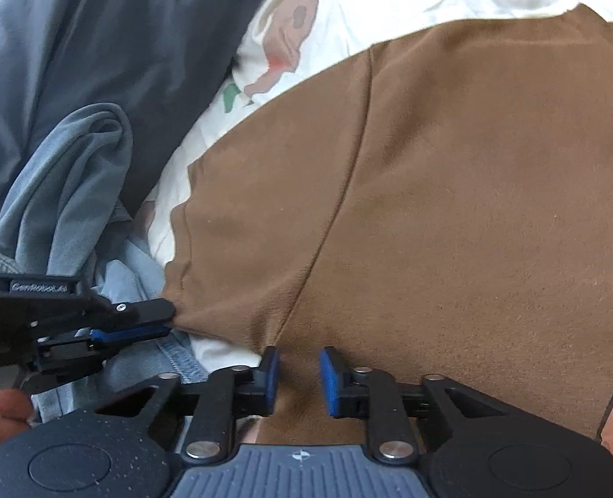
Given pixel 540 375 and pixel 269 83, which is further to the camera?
pixel 269 83

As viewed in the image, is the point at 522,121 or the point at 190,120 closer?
the point at 522,121

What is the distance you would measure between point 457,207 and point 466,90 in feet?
0.27

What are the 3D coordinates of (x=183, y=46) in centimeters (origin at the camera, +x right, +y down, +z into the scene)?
(-14.3, -24.4, 32.0)

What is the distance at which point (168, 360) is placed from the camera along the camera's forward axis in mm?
196

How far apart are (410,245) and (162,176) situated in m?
0.34

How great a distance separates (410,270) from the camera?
148mm

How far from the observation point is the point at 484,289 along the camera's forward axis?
0.13m

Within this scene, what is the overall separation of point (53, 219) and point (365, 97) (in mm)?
333

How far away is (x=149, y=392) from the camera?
78 millimetres

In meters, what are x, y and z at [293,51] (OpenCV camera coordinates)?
(-0.013, -0.203, 0.297)

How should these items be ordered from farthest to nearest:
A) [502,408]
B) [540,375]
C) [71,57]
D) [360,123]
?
[71,57]
[360,123]
[540,375]
[502,408]

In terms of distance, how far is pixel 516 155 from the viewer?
0.14 metres

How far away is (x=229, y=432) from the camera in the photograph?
0.199 feet

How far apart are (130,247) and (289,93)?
23.7 centimetres

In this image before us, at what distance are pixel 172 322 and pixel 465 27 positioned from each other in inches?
11.78

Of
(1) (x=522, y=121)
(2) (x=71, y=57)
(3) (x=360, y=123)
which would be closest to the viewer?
(1) (x=522, y=121)

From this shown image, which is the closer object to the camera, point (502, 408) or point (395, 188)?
point (502, 408)

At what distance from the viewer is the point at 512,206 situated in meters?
0.13

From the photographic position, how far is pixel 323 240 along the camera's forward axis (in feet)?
0.59

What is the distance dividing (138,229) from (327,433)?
33.6 cm

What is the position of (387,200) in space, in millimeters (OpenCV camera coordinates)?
(42, -26, 169)

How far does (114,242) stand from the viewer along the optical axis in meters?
0.35
